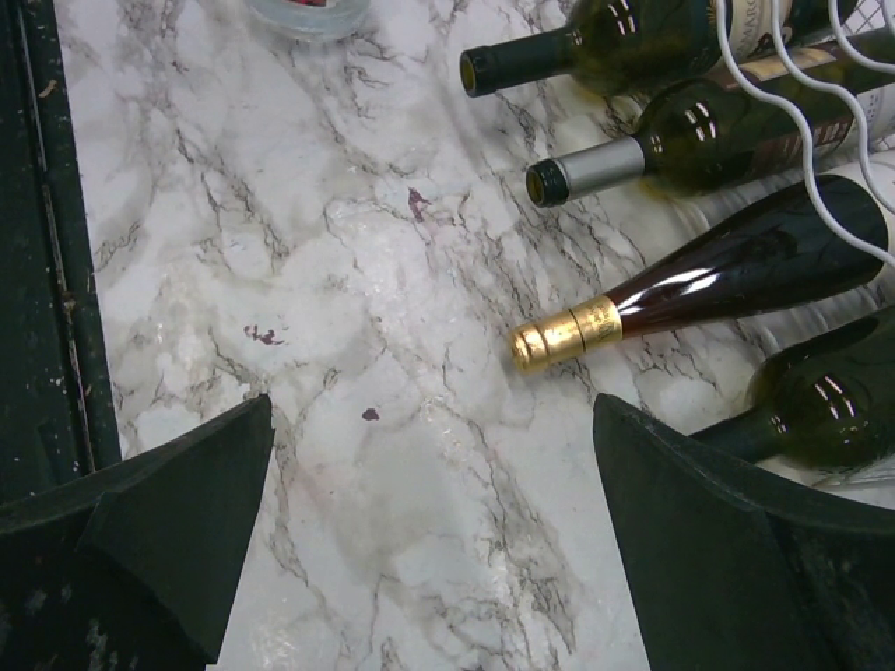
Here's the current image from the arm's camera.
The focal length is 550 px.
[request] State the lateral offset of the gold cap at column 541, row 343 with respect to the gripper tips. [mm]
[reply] right: 58
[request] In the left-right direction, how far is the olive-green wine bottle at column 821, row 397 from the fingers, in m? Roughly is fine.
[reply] right: 0.20
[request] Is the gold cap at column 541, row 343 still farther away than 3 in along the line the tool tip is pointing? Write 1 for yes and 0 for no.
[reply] 1
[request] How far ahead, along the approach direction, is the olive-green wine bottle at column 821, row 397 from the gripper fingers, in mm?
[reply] 78
